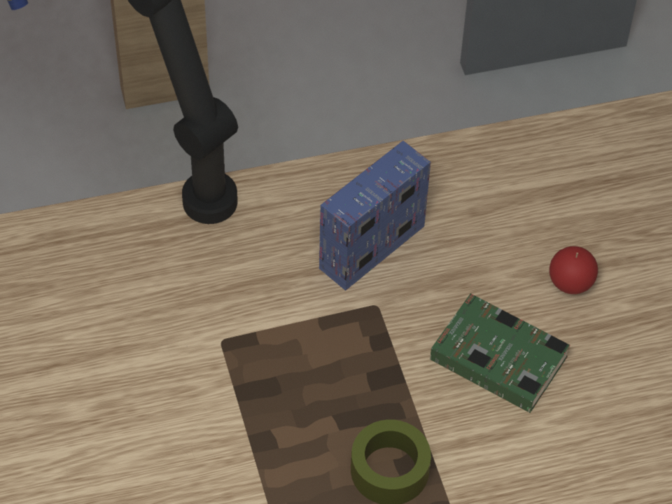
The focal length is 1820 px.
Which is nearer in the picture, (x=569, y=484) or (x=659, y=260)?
(x=569, y=484)

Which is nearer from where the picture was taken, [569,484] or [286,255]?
[569,484]

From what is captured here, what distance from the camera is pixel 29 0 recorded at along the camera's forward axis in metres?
4.372

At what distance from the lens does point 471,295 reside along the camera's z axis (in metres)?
2.773

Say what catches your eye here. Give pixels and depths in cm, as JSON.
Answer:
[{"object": "book", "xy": [500, 353], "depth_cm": 271.3}]

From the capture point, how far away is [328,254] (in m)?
2.779

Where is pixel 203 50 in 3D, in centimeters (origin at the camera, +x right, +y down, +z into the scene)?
(-29.8, -45.4, 407.8)

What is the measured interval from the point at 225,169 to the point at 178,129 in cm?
134.6

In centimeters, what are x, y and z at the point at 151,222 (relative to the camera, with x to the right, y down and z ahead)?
(-29.3, -4.7, 288.2)

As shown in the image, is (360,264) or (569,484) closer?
(569,484)

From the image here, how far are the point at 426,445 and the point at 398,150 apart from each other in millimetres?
464

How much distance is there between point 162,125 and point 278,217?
4.321 feet

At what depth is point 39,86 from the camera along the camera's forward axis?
421.4cm

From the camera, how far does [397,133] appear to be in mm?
4153

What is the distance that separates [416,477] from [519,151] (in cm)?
66.4

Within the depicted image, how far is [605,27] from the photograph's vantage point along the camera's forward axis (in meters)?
4.242

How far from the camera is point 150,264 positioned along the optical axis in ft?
9.298

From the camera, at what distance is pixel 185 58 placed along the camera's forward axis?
2641 mm
